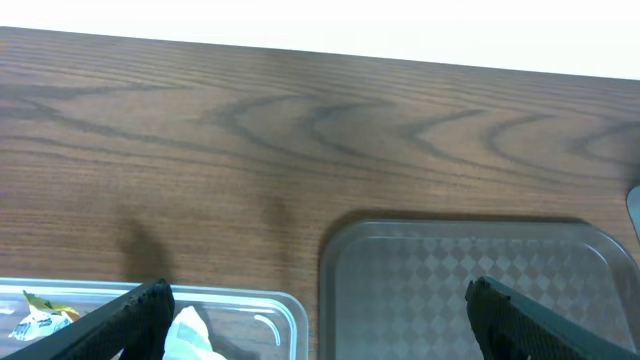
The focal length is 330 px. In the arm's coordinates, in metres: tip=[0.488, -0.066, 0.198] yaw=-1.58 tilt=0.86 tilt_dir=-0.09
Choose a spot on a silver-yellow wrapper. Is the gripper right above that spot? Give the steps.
Silver-yellow wrapper: at (36, 319)
Where the gripper would land: (297, 310)
Error right in the image ≈ -0.202 m
Error up in the image ≈ -0.010 m
Image right, in the arm's axes = (cos(yaw), sin(yaw)) = (cos(-1.58), sin(-1.58)) = (-0.009, -1.000)
Image up, in the arm's axes = (-sin(yaw), cos(yaw)) = (1.000, -0.009)
Move = error right * image right + error up * image up = -0.202 * (-0.009, -1.000) + (-0.010) * (1.000, -0.009) = (-0.008, 0.202) m
New position = tip + move = (0.488, -0.066) + (-0.008, 0.202) = (0.480, 0.136) m
Length of the move = sqrt((-0.008)^2 + 0.202^2) = 0.202 m
Lined up (within 0.02 m)? 0.202 >= 0.02, so no
